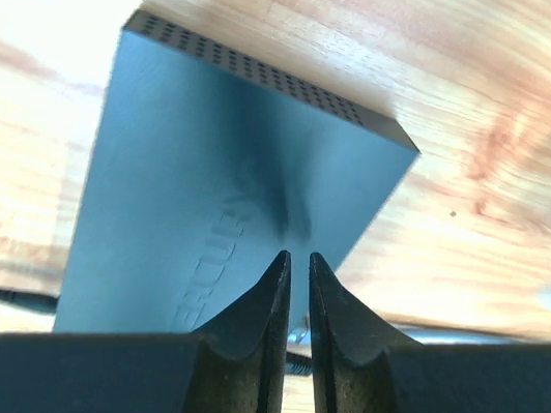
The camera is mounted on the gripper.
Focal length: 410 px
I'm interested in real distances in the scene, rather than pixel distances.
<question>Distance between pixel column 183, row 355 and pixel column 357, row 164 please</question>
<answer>113 mm</answer>
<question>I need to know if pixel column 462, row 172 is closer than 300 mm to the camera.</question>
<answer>yes</answer>
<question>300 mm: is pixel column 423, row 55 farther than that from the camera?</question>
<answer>no</answer>
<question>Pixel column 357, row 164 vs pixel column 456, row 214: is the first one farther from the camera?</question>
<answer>no</answer>
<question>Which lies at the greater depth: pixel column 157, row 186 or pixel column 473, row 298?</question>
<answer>pixel column 473, row 298</answer>
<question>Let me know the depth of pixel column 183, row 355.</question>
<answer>32 mm</answer>
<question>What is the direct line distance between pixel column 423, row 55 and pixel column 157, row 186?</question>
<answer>103 mm</answer>
